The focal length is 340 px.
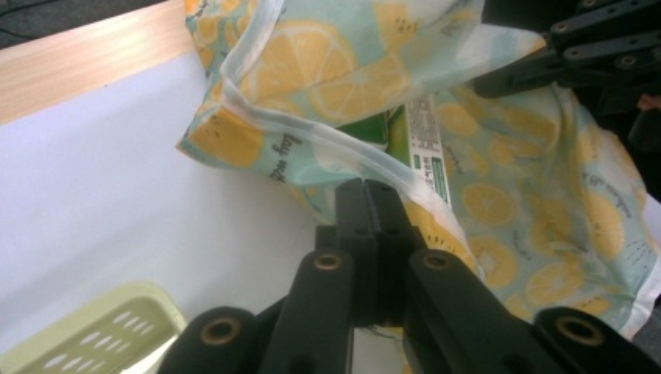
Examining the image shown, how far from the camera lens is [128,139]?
287 millimetres

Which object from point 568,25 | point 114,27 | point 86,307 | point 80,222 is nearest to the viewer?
point 86,307

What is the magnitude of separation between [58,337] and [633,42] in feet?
0.998

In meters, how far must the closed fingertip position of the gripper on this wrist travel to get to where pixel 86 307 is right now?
0.140

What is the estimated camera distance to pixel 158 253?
0.255 m

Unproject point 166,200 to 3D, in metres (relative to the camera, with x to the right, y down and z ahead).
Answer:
(-0.134, 0.011, 0.274)

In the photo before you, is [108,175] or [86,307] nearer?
[86,307]

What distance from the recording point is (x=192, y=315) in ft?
0.797

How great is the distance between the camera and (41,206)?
249mm

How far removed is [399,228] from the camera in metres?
0.083

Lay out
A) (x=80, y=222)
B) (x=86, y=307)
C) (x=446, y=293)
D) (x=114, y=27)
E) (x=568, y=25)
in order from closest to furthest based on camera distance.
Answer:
1. (x=446, y=293)
2. (x=86, y=307)
3. (x=568, y=25)
4. (x=80, y=222)
5. (x=114, y=27)

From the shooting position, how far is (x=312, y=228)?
29.0cm

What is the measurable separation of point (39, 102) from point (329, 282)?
1.189 ft

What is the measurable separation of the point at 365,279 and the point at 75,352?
0.547 feet

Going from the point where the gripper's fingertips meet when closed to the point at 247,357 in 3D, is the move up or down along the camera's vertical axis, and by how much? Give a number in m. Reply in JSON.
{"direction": "down", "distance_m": 0.020}

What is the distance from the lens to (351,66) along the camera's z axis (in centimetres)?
15.2

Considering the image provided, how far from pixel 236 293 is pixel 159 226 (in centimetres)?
8.0

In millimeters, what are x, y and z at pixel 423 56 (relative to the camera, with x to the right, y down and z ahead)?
(44, -63, 162)

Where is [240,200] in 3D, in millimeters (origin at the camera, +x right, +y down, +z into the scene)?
(-77, 11, 289)

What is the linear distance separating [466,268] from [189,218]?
0.248 m

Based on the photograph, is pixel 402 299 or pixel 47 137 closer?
pixel 402 299

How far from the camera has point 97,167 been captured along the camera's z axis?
0.271 m

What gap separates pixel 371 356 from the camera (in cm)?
25.2

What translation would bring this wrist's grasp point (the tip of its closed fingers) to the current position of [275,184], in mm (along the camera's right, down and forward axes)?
(-59, -10, 188)

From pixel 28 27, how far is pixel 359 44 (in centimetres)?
146.2

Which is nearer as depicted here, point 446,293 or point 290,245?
point 446,293

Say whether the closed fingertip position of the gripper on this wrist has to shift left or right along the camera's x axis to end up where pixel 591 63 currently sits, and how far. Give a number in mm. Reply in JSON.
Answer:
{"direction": "right", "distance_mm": 123}
